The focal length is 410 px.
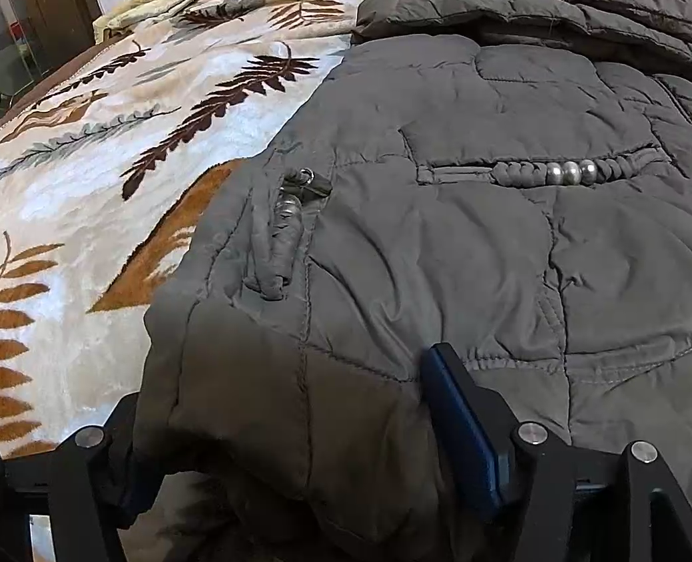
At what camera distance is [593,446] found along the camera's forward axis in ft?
0.274

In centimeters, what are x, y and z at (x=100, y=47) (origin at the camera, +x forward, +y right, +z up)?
(57.7, -45.6, 43.3)

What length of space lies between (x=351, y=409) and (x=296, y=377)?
14 mm

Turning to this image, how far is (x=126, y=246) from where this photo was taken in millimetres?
187

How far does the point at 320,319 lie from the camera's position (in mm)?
120

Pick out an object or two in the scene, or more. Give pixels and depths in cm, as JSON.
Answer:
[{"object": "leaf-print blanket", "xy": [48, 201], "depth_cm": 23.7}, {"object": "coat", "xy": [547, 254], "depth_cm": 12.6}]

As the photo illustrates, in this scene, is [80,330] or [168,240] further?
[168,240]

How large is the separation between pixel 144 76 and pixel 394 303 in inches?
18.62

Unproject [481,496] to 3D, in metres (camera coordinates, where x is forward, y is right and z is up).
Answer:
(0.067, 0.026, -0.041)

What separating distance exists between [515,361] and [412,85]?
0.175m

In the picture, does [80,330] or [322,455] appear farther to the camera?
[80,330]

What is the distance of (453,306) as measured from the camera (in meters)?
0.120

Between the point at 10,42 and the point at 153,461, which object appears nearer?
the point at 153,461

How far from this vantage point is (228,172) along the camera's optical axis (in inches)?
8.29

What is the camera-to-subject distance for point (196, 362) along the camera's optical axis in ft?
0.287

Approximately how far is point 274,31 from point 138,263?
41.9 cm

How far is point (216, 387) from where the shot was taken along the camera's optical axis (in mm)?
85

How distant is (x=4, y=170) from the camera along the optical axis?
0.961ft
